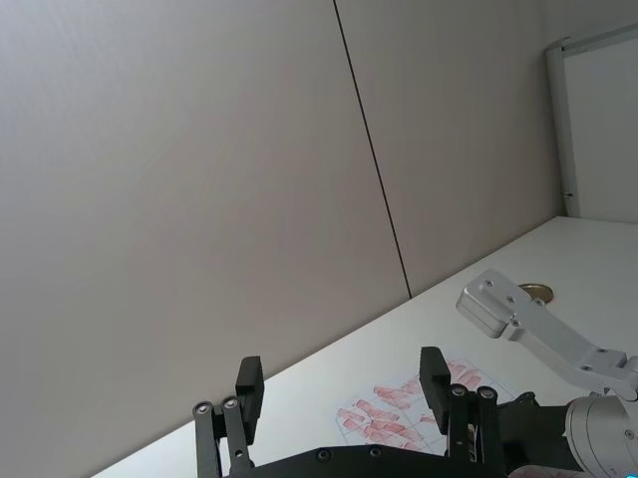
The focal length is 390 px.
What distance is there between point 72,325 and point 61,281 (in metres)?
0.057

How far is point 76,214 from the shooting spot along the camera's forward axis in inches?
18.22

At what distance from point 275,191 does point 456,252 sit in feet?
1.277

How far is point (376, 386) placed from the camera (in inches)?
20.50

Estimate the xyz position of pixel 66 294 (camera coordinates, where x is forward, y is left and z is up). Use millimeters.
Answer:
(470, 307, -74)

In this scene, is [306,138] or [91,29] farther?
[306,138]

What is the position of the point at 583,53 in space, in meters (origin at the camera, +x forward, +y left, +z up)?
(0.723, -0.489, 0.334)

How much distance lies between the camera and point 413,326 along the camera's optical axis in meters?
0.628

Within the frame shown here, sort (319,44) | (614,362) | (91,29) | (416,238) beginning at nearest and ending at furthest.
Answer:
1. (614,362)
2. (91,29)
3. (319,44)
4. (416,238)

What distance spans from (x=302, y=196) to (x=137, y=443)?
1.357ft

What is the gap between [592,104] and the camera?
0.740 metres

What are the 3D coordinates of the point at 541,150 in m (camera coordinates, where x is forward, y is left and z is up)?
(0.835, -0.474, 0.176)

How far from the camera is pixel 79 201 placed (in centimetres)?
46.3

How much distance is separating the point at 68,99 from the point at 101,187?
4.11 inches

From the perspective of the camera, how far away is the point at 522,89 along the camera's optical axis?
30.75 inches

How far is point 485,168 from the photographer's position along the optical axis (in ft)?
2.510

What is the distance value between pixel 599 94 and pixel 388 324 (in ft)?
1.914

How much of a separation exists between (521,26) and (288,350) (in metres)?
0.744

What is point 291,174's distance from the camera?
0.581 metres

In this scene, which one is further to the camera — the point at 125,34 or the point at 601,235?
the point at 601,235

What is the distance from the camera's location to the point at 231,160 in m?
0.538

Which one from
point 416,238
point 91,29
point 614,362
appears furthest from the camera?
point 416,238
